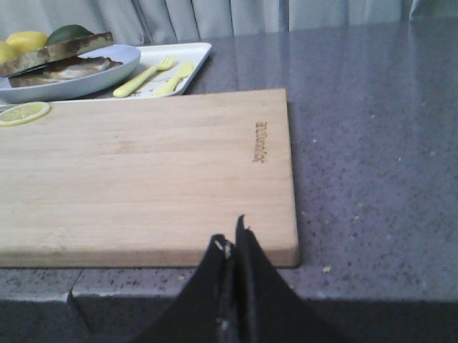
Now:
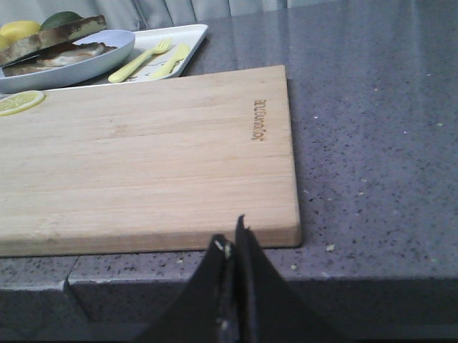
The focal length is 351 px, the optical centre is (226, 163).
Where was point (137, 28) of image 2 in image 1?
[142, 42]
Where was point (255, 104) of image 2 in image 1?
[257, 126]
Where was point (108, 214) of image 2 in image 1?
[113, 228]
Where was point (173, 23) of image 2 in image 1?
[177, 40]
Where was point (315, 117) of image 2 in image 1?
[314, 140]
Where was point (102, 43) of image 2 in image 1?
[108, 58]
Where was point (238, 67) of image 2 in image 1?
[240, 88]
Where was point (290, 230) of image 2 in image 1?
[289, 251]
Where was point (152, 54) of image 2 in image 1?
[157, 70]
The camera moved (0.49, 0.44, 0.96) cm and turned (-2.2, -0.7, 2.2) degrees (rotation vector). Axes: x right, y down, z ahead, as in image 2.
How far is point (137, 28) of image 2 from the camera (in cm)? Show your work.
In image 1: (142, 42)
Lens distortion: small
With the camera's turn undone = (142, 42) rotated by (2.2, 0.7, -2.2) degrees = (140, 30)
Disparity in x = 140 - 137 = 3 px, too small to triangulate
Estimated depth ≈ 74.6 cm
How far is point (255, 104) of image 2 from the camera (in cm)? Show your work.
In image 1: (257, 126)
Lens distortion: small
With the camera's turn undone = (257, 126) rotated by (2.2, 0.7, -2.2) degrees = (260, 111)
Disparity in y = 111 - 104 = 7 px, too small to triangulate
Estimated depth ≈ 30.2 cm
